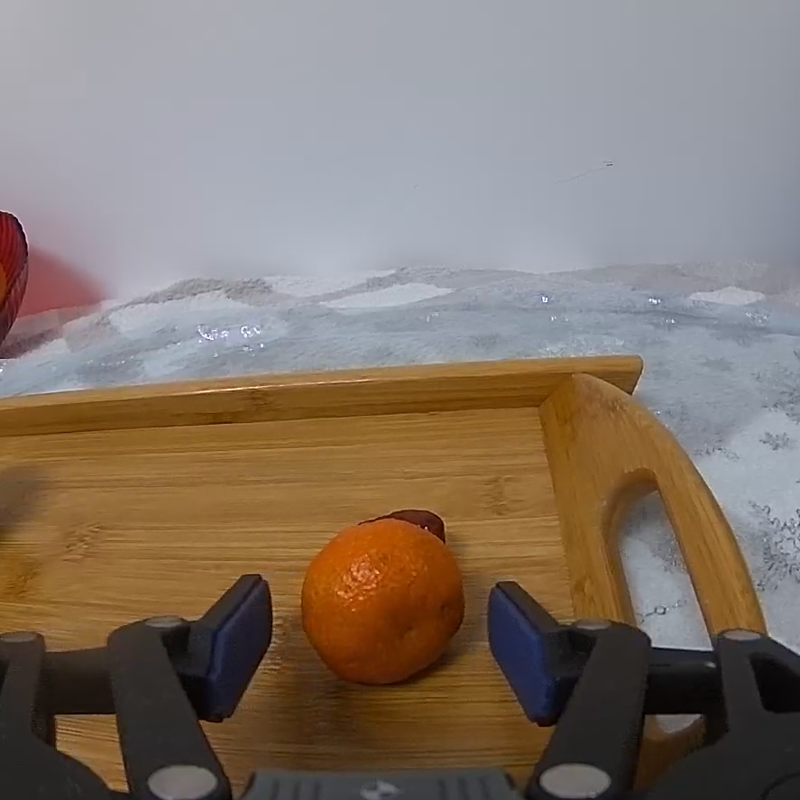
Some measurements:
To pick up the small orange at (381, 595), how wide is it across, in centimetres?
A gripper closing on the small orange at (381, 595) needs an opening of about 3.8 cm.
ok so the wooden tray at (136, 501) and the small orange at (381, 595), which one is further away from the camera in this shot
In this photo, of the wooden tray at (136, 501) and the small orange at (381, 595), the more distant one is the wooden tray.
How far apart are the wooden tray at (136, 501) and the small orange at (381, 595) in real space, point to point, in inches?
The distance of the wooden tray at (136, 501) from the small orange at (381, 595) is about 5.3 in.
